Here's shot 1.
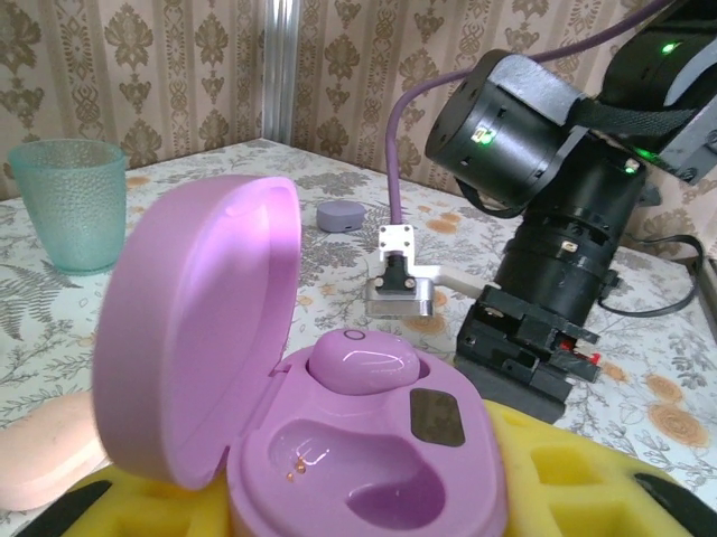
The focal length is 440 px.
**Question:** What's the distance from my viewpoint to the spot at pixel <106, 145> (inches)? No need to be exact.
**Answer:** about 15 inches

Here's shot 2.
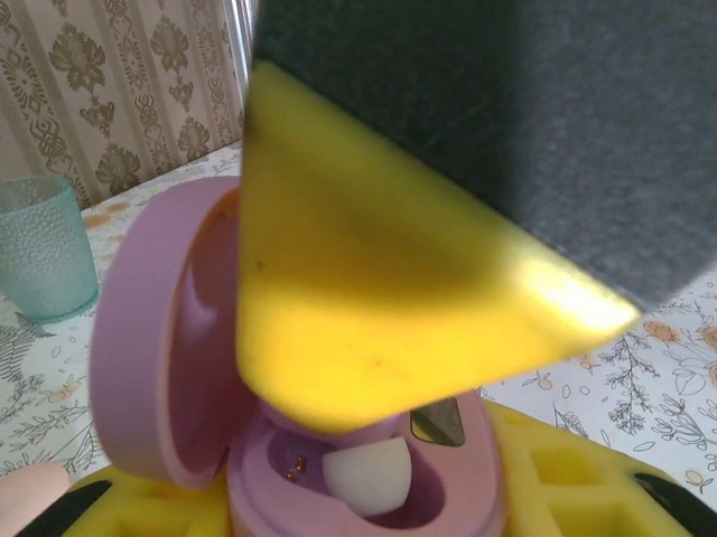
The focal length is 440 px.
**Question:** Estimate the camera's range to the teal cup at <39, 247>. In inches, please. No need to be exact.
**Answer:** about 12 inches

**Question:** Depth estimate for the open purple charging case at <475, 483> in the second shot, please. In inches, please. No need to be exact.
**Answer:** about 2 inches

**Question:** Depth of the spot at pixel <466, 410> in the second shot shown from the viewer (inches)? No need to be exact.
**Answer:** about 3 inches

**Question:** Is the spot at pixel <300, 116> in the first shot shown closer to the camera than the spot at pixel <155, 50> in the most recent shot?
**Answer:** no

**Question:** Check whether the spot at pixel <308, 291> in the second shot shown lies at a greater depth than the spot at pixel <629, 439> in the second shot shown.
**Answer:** no

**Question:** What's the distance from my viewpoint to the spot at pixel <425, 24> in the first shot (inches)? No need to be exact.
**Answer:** about 26 inches

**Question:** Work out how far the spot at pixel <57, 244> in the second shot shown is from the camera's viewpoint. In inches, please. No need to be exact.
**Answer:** about 12 inches

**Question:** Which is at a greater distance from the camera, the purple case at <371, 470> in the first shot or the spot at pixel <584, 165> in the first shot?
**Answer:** the spot at pixel <584, 165> in the first shot

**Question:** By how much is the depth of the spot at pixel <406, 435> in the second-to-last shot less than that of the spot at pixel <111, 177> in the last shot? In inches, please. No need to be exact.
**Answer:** 20 inches

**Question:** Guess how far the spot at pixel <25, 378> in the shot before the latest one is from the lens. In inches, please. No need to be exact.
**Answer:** about 11 inches

